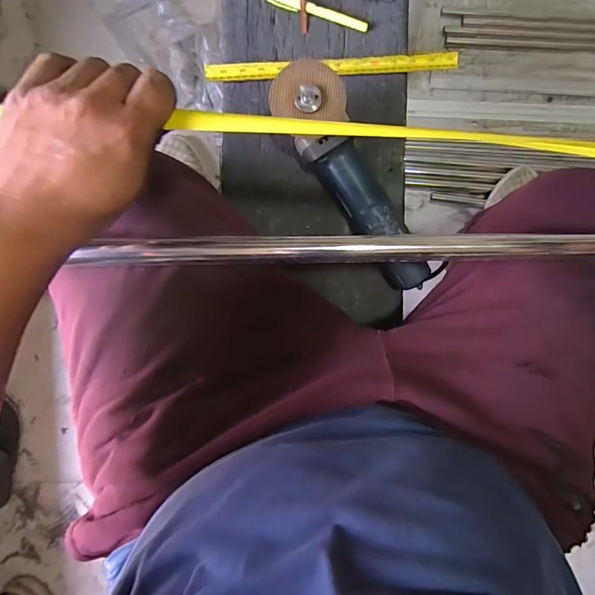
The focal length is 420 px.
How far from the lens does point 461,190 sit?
2.971 ft

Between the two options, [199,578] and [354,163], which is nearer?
[199,578]

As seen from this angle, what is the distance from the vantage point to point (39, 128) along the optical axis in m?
0.28

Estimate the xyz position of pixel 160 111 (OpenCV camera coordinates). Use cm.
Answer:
(-9.1, -12.8, 29.8)

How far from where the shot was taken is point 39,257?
0.960 ft

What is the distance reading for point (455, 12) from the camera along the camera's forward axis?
87.8 centimetres

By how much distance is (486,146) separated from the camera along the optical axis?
856 mm

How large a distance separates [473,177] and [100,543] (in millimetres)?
898

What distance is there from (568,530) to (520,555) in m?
0.15

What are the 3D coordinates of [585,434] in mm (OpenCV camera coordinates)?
(284, 135, 380)

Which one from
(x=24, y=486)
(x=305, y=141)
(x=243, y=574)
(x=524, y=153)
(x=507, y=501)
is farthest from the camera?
(x=24, y=486)

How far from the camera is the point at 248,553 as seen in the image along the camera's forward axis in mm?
266

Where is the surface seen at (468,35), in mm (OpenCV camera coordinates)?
(384, -584, 880)

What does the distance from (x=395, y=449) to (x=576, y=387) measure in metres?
0.19

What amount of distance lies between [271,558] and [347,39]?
58.3cm

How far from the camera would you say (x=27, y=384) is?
3.433ft

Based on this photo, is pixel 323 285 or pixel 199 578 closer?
pixel 199 578

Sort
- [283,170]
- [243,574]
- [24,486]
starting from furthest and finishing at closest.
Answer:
[24,486]
[283,170]
[243,574]

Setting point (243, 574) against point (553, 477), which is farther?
point (553, 477)

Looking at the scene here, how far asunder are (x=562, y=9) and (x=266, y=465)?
112.6cm

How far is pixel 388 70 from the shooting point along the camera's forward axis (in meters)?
0.54

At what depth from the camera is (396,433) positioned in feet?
1.15

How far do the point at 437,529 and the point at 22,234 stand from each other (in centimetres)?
32.5
